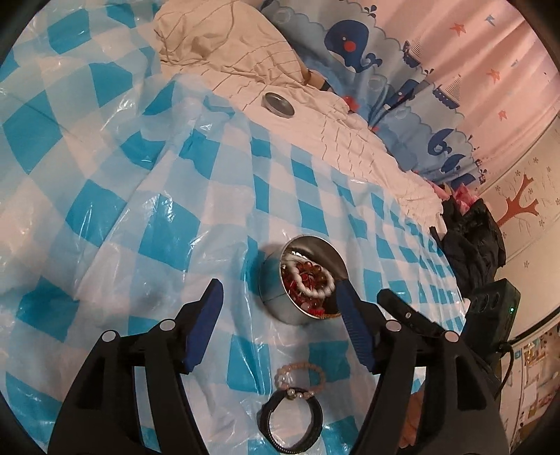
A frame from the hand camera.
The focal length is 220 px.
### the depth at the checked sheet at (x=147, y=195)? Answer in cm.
Approx. 16.3 centimetres

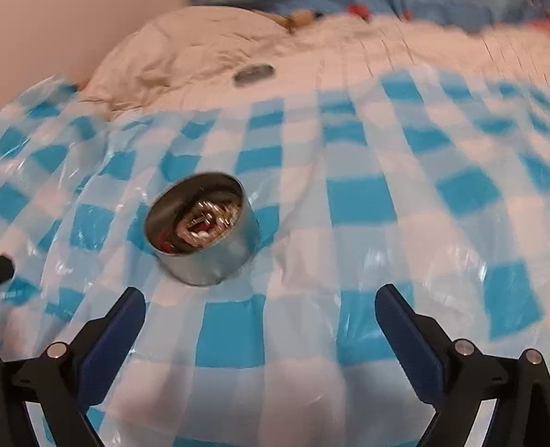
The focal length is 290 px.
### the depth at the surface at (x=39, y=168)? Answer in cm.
Approx. 32.9 centimetres

